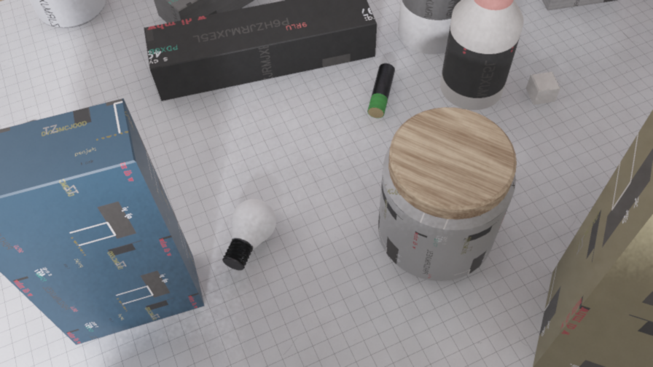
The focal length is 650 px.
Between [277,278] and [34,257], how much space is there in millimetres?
171

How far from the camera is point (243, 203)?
46.1cm

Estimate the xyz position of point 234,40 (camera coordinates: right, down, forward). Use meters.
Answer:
(-0.076, -0.118, 0.534)

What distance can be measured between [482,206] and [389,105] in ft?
0.620

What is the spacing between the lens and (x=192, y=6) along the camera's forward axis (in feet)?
1.868

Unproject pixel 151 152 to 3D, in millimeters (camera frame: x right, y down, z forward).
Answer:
(-141, -25, 524)

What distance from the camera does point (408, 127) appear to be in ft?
1.334

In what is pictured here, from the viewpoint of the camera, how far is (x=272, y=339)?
1.431 feet

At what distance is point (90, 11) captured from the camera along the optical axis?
1.961ft

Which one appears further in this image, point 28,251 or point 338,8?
point 338,8

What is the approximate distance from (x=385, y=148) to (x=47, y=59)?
0.317 m

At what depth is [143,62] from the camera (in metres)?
0.579

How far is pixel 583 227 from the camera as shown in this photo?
39.2cm

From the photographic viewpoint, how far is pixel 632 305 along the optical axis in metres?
0.314

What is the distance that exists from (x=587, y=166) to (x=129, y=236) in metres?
0.349

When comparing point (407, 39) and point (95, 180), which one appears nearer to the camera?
point (95, 180)

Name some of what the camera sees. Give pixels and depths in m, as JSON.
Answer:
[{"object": "jar", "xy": [444, 192], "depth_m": 0.380}, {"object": "bulb", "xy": [248, 231], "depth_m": 0.452}, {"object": "box", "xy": [257, 44], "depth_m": 0.531}, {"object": "battery", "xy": [381, 90], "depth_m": 0.535}]
